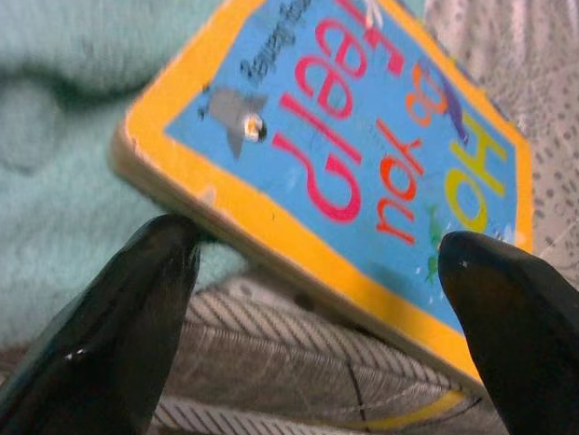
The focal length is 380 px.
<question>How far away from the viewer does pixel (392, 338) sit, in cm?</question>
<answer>That's 12.2 centimeters.</answer>
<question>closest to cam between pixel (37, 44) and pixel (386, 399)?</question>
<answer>Pixel (37, 44), I think.</answer>
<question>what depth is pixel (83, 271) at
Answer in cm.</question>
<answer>8.6 centimeters from the camera.</answer>
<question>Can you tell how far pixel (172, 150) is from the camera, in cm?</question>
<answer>About 8.9 centimeters.</answer>
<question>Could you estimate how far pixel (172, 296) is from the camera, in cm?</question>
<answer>8.0 centimeters, roughly.</answer>
